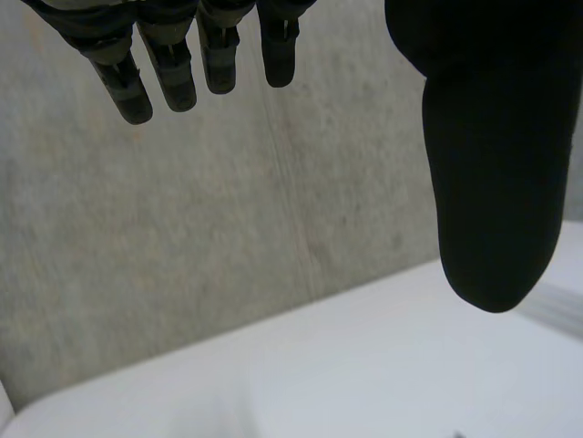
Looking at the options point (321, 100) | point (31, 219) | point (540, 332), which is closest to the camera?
point (540, 332)

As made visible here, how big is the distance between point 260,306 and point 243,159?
0.290 m

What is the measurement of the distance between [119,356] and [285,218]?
39.8 centimetres

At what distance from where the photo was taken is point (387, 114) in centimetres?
73.7

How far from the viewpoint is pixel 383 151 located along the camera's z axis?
0.746 meters

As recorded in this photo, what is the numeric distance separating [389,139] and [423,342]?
0.412 m

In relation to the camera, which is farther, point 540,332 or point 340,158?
point 340,158

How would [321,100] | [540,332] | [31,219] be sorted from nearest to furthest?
[540,332], [31,219], [321,100]

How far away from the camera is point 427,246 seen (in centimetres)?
80.7

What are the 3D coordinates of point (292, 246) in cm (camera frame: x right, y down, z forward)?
(0.1, 4.9, 71.7)

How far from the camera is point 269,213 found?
69.5 cm

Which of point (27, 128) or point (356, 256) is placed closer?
point (27, 128)

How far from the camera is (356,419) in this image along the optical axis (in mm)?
423

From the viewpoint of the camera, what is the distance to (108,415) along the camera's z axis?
0.527 meters

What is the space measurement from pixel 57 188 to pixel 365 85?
0.592 m

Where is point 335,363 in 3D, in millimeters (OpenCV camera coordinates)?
(65, 212, 534)

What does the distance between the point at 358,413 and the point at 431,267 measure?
0.438 metres

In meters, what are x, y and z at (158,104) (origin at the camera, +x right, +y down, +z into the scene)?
(-0.231, -0.202, 0.613)

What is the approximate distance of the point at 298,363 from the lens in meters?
0.554

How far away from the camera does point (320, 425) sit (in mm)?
425

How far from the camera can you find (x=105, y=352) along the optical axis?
0.643m

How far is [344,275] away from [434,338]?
251mm

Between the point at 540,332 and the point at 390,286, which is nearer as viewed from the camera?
the point at 540,332
